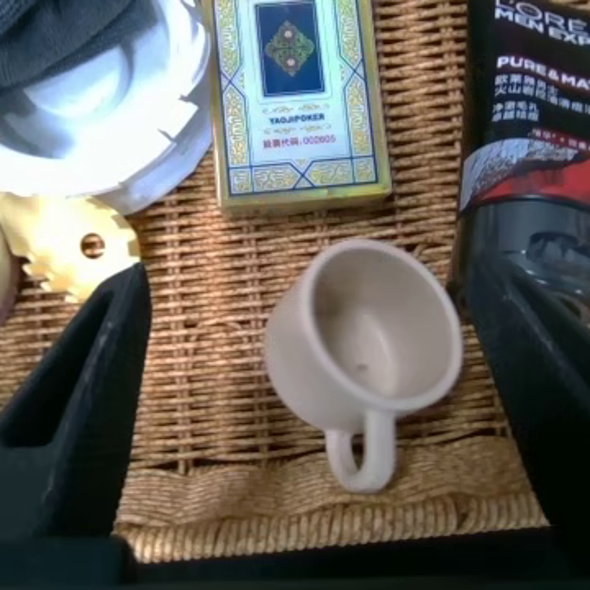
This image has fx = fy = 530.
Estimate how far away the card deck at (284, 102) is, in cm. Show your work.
Real size ≈ 6.1 cm
Endpoints: (211, 109), (379, 95)
Apparent size = √((379 − 211)² + (109 − 95)²) = 169 px
Distance = focal length × real size / apparent size = 530 × 6.1 / 169 = 19.1 cm
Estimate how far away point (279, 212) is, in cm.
20.1
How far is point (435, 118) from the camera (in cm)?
21.0
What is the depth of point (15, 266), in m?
0.20
